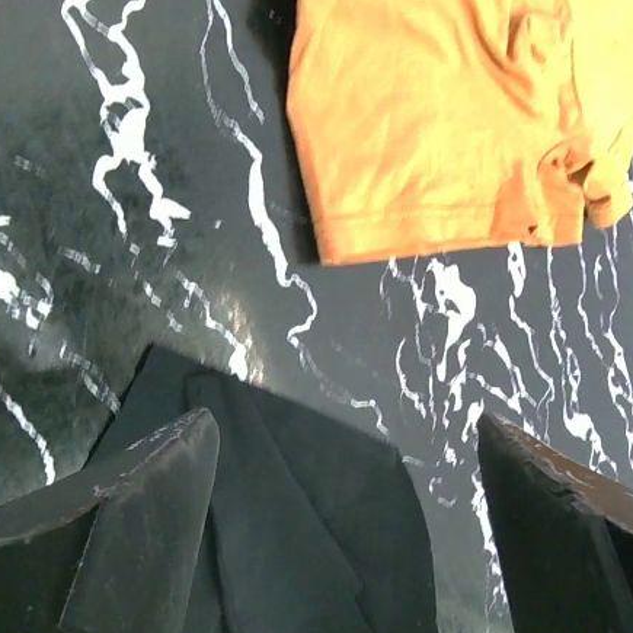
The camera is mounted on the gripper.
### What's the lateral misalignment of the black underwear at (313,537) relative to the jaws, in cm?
Left: 1.7 cm.

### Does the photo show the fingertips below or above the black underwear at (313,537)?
Above.

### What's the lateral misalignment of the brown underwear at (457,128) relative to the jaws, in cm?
Right: 4.9 cm.

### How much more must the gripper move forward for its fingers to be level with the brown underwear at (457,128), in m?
0.176 m.

